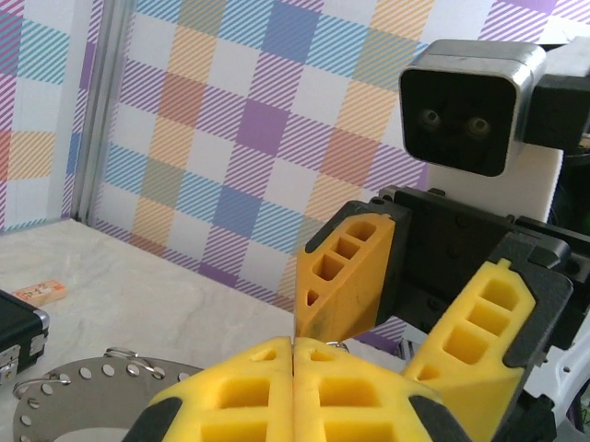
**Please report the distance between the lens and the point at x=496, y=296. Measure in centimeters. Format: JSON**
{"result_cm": 12.0}

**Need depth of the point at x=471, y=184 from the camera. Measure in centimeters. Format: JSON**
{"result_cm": 15.7}

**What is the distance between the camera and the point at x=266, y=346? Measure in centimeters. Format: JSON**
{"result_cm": 8.4}

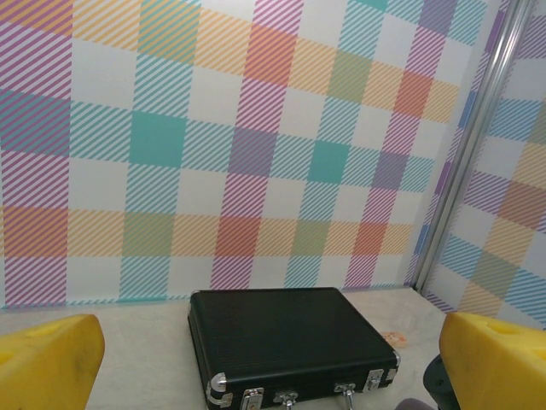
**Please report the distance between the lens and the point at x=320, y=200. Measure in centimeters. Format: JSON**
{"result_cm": 74.3}

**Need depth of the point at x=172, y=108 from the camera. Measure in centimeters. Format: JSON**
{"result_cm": 56.6}

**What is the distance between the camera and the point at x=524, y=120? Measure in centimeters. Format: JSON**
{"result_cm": 74.4}

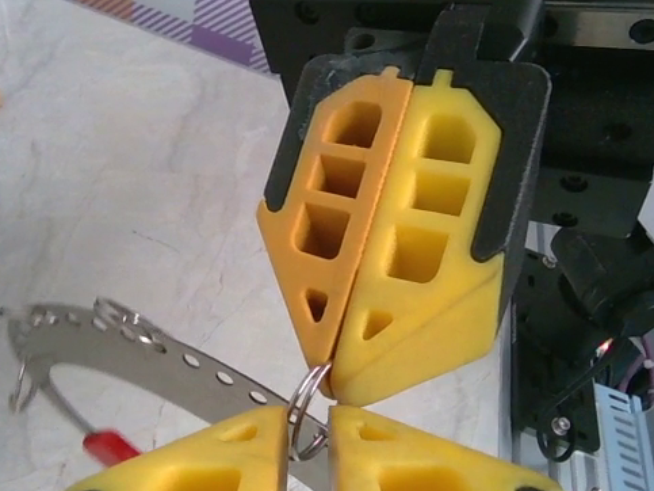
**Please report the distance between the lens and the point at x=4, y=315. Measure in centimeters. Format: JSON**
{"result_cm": 36.3}

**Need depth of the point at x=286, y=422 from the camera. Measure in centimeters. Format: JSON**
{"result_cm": 8.4}

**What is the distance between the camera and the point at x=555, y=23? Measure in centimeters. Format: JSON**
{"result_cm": 11.8}

